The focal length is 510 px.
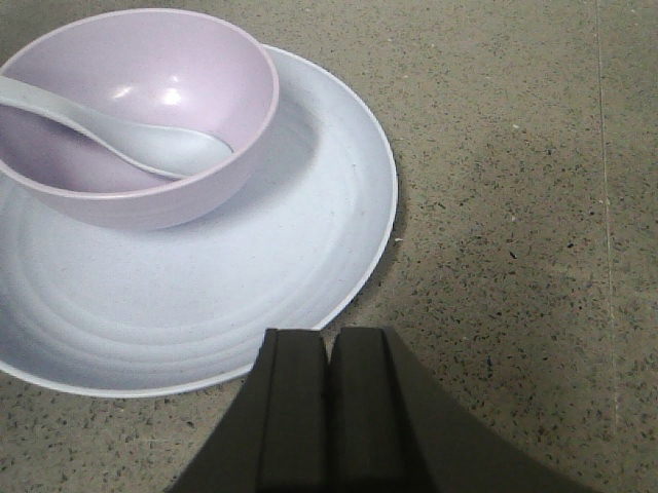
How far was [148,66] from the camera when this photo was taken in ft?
0.931

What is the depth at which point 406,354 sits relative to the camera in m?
0.098

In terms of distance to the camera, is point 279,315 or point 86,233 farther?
point 86,233

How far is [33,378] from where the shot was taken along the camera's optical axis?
7.36 inches

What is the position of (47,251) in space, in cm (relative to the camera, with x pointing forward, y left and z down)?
(24.4, 13.4, 1.0)

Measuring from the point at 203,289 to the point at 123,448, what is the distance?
7.2 cm

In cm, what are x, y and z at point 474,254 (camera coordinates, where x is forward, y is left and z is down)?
(26.4, -7.5, 1.2)

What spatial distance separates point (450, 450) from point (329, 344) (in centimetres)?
15.8

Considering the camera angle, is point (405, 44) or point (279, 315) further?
point (405, 44)

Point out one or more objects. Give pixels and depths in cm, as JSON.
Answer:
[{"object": "bowl", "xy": [194, 81], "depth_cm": 28.7}, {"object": "spoon", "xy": [155, 143], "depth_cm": 28.0}, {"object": "plate", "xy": [256, 277], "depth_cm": 24.4}]

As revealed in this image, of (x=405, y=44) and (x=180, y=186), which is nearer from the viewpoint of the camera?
(x=180, y=186)

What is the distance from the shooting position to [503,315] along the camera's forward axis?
245 millimetres

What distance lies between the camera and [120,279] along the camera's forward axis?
0.239m

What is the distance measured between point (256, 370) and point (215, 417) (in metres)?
0.130

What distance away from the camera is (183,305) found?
0.233 meters

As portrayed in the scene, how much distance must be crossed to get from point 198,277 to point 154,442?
73 mm

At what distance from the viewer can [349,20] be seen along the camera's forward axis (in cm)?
38.5

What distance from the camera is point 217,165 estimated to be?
0.207 m
